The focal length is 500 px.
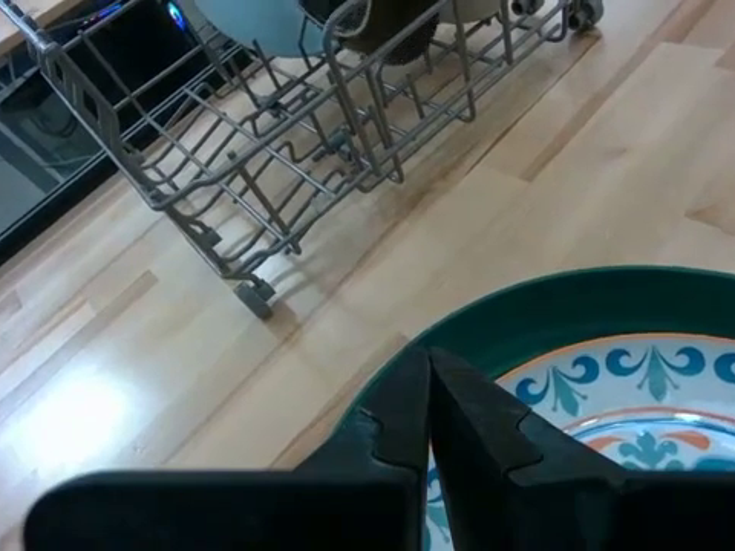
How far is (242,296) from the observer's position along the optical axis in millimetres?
321

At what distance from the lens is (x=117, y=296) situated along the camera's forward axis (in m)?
0.402

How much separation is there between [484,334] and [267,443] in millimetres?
131

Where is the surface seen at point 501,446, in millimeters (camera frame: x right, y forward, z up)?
(17, 63, -22)

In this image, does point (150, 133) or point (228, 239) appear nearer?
point (228, 239)

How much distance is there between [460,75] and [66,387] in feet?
1.257

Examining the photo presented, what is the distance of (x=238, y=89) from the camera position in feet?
1.760

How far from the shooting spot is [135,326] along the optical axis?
36.9 centimetres

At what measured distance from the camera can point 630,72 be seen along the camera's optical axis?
0.339 metres

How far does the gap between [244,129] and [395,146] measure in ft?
0.588

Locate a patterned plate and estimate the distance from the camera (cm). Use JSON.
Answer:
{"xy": [699, 406], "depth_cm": 19.1}

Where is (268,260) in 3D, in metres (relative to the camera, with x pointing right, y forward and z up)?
(-0.071, 0.360, 0.010)

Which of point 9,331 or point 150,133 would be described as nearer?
point 9,331

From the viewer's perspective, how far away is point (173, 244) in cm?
41.7

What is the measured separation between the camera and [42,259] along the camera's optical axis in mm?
480

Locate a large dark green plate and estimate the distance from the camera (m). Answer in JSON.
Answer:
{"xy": [623, 306], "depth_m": 0.211}

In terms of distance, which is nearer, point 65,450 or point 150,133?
point 65,450

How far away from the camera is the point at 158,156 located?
1.677ft

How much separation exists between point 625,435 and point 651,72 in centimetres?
25.9
